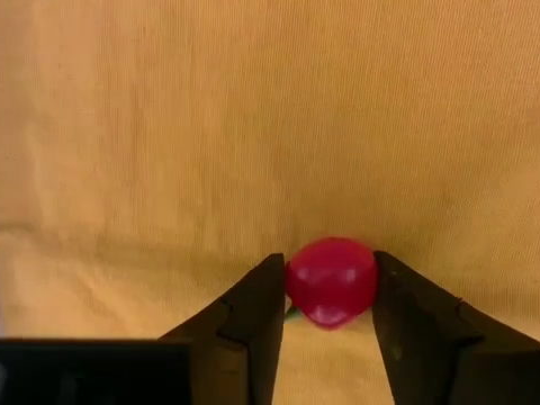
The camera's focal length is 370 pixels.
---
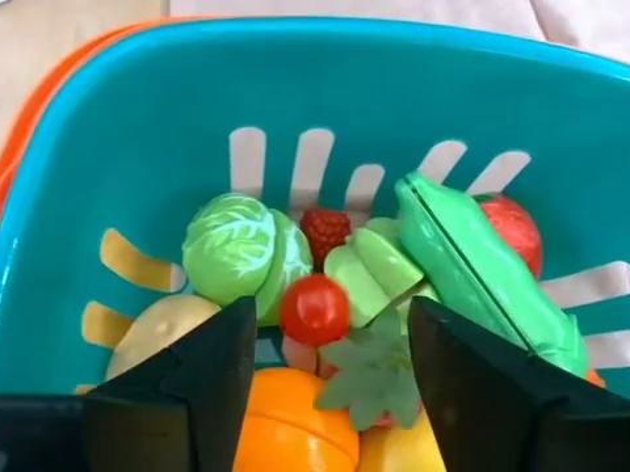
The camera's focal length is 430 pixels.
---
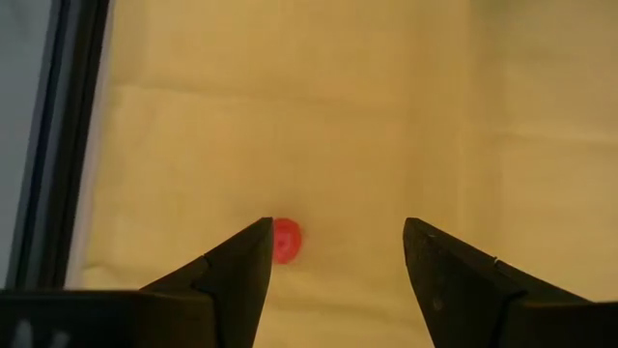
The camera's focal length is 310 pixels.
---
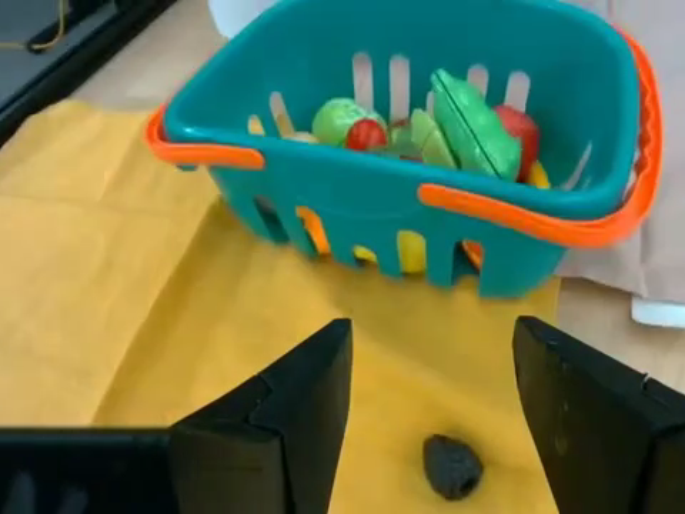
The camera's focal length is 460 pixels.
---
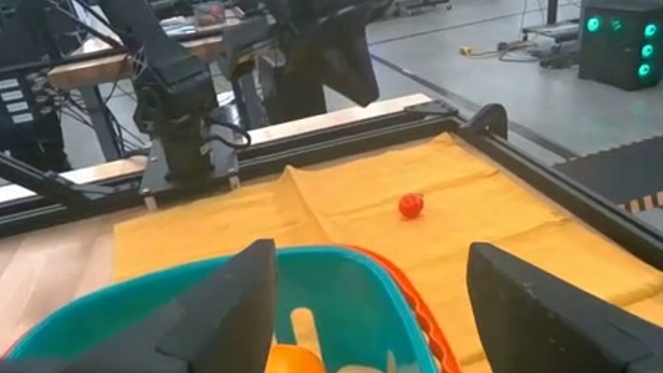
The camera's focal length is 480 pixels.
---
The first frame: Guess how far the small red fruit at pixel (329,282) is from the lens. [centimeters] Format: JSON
{"value_cm": 9.3}
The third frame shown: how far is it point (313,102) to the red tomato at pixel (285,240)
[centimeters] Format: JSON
{"value_cm": 8.5}
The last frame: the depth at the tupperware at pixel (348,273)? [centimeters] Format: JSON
{"value_cm": 29.2}
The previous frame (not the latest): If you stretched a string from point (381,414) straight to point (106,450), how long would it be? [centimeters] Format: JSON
{"value_cm": 19.5}
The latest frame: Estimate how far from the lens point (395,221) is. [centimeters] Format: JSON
{"value_cm": 49.1}
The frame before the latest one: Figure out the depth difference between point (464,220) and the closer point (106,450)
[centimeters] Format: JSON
{"value_cm": 15.2}
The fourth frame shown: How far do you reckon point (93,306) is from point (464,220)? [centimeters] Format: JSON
{"value_cm": 22.4}
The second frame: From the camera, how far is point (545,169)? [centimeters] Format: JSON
{"value_cm": 17.5}
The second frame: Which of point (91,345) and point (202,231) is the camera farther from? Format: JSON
{"value": "point (202,231)"}
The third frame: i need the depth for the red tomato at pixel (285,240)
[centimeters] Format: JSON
{"value_cm": 17.4}
